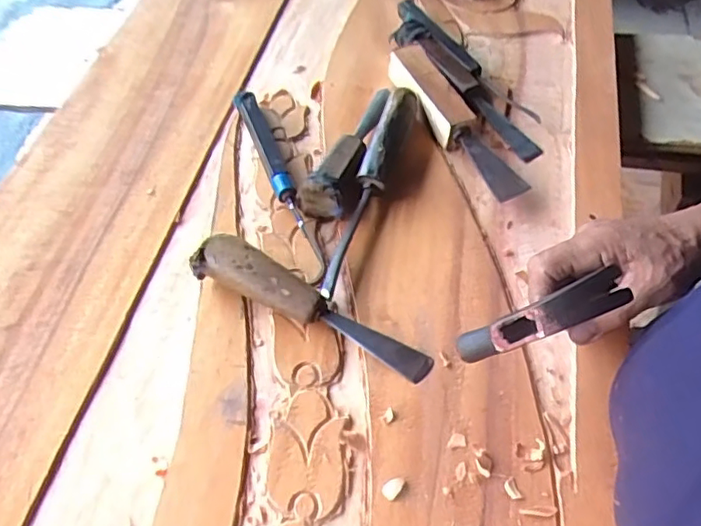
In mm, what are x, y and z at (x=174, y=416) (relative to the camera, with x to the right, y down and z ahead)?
(-130, 114, 455)

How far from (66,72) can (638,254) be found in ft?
2.17

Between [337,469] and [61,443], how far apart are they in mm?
200

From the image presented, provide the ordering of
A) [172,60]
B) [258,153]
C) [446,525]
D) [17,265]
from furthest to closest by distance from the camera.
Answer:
[172,60] → [258,153] → [17,265] → [446,525]

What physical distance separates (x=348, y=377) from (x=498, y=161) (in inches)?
10.06

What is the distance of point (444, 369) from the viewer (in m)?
0.46

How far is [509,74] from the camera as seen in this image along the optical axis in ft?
2.15

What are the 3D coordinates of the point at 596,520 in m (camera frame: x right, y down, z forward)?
(0.164, 0.171, 0.387)

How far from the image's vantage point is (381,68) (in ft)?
2.21

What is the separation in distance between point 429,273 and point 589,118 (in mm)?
262

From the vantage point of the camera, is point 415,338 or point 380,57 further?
point 380,57

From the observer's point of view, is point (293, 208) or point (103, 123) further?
point (103, 123)

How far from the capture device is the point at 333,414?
448 millimetres

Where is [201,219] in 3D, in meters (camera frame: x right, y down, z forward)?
(-0.139, -0.041, 0.570)

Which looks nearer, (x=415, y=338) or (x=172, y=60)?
(x=415, y=338)

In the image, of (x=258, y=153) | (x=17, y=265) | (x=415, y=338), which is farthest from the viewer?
(x=258, y=153)

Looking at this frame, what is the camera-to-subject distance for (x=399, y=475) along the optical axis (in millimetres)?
416

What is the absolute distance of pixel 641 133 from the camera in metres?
0.61

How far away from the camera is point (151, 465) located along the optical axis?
17.21 inches

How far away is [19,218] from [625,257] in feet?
1.71

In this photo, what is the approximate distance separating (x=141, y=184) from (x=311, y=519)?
351 mm

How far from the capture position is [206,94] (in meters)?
0.66

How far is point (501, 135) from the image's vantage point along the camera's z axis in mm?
600
